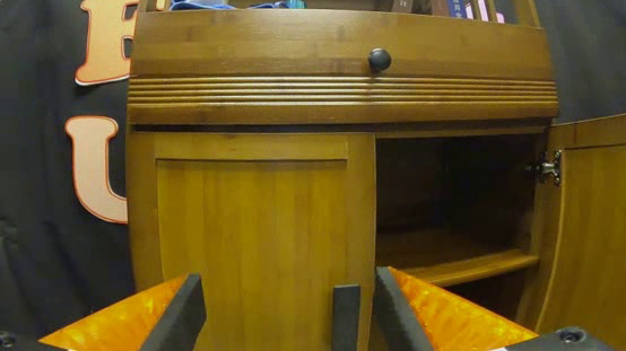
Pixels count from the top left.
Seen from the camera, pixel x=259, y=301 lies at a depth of 15.3 inches.
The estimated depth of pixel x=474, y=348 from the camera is 3.5 inches.
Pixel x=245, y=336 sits 15.4 inches from the camera.
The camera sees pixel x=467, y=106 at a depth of 15.2 inches.
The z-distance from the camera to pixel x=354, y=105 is 14.7 inches.
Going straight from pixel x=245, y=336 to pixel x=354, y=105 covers 13.0 inches.
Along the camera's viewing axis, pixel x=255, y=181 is 14.7 inches out.
